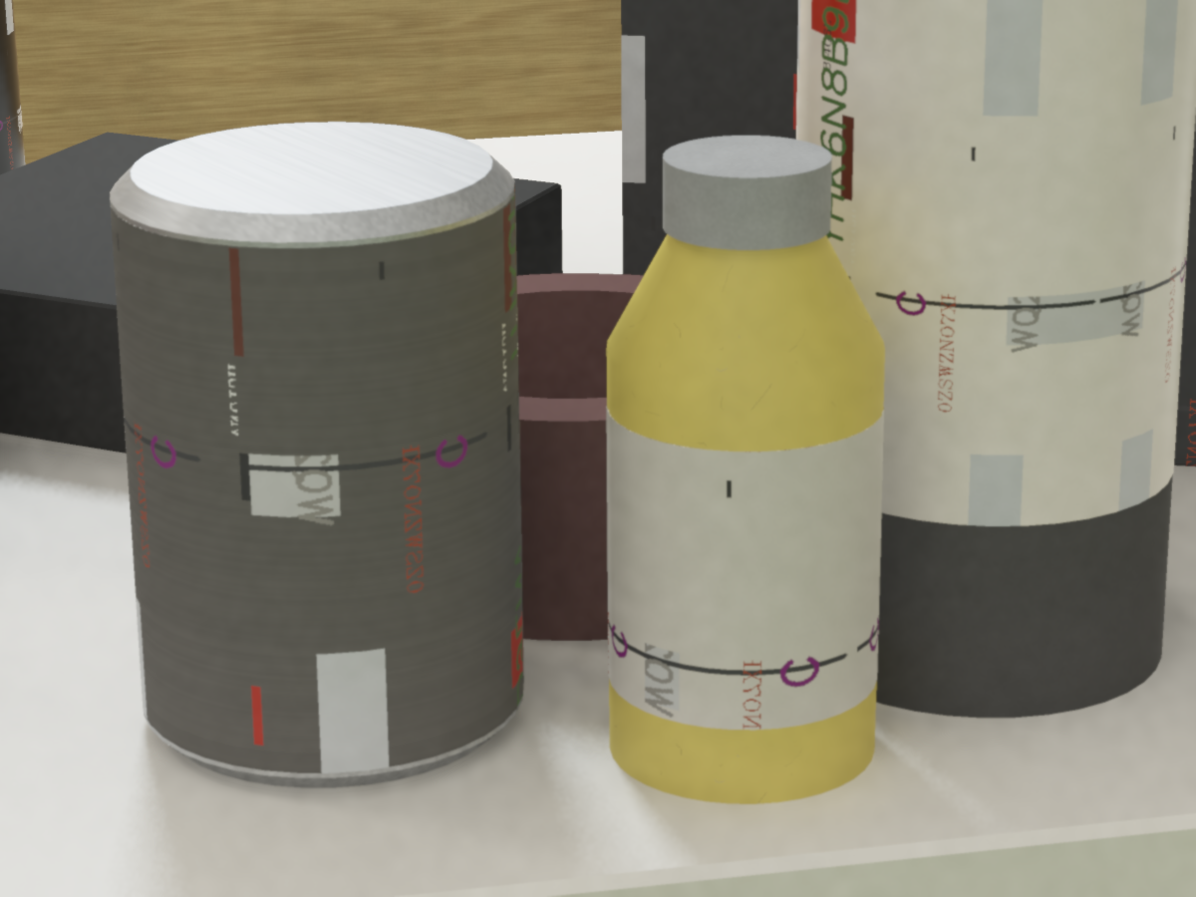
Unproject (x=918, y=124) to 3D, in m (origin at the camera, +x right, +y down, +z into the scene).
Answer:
(0.058, -0.059, 0.551)

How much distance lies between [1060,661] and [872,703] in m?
0.044

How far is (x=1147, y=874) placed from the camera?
54.8 cm

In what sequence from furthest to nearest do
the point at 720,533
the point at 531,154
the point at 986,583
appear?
the point at 531,154, the point at 986,583, the point at 720,533

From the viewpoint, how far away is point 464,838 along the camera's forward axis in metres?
0.541

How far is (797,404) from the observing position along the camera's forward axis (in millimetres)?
528

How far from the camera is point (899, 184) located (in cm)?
55.7

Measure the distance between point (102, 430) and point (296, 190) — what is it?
20.9cm

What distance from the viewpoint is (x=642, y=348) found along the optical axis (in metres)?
0.536

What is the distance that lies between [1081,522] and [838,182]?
8.0 cm

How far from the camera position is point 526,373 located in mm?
696

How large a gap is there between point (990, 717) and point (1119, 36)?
0.440 ft

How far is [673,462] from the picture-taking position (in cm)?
53.5

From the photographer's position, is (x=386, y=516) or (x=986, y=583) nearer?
(x=386, y=516)

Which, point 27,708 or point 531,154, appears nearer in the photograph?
point 27,708

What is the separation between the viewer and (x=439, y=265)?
532mm

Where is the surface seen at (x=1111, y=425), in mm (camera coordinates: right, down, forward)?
(97, -4, 572)
